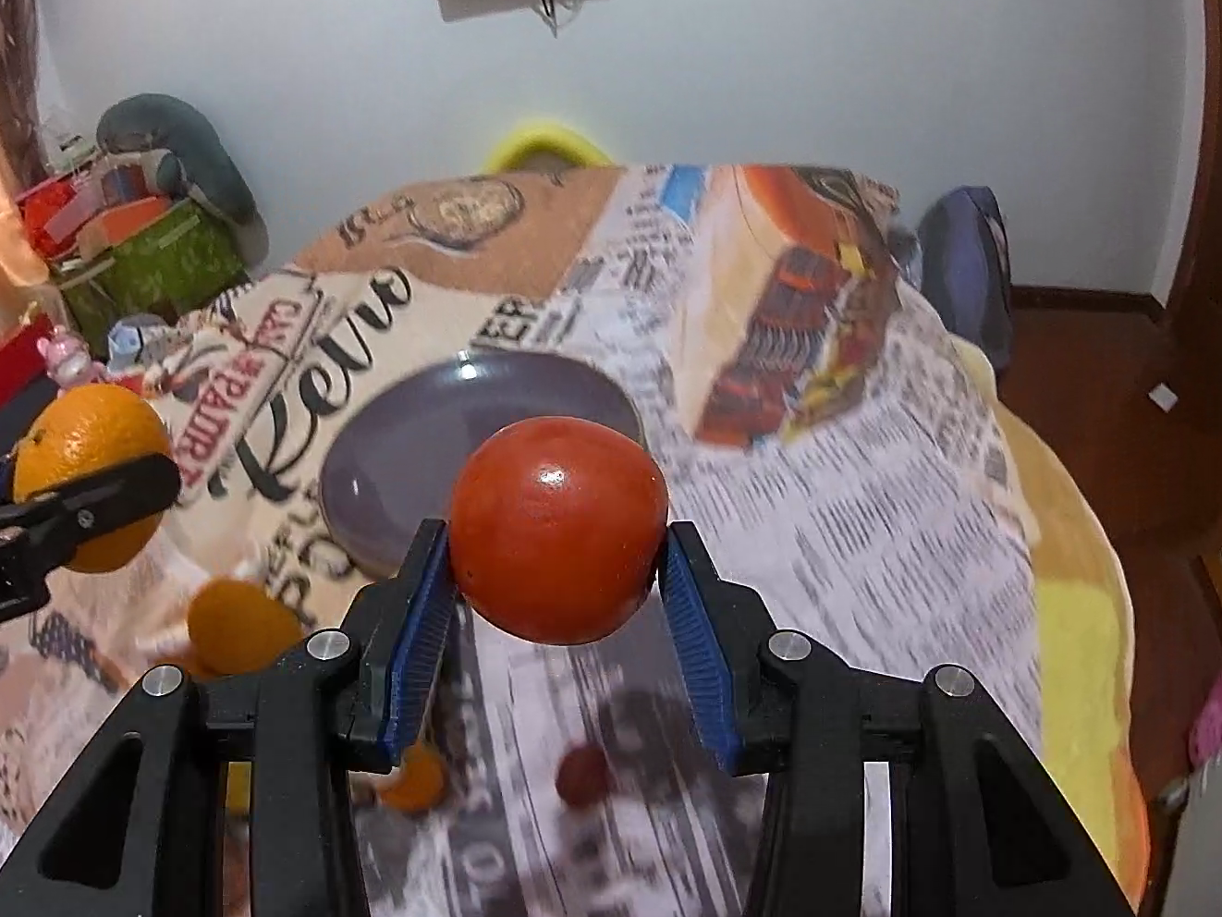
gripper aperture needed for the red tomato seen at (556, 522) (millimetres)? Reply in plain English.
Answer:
The red tomato seen at (556, 522) measures 41 millimetres across.
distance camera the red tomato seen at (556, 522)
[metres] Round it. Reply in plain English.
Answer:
Seen from the camera, the red tomato seen at (556, 522) lies at a depth of 0.10 metres.
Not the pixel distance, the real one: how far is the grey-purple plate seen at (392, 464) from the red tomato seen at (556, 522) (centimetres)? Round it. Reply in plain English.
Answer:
Straight-line distance, the grey-purple plate seen at (392, 464) to the red tomato seen at (556, 522): 27 centimetres.
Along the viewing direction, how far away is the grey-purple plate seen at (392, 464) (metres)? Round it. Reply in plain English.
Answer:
Looking through the camera, the grey-purple plate seen at (392, 464) is about 0.35 metres away.
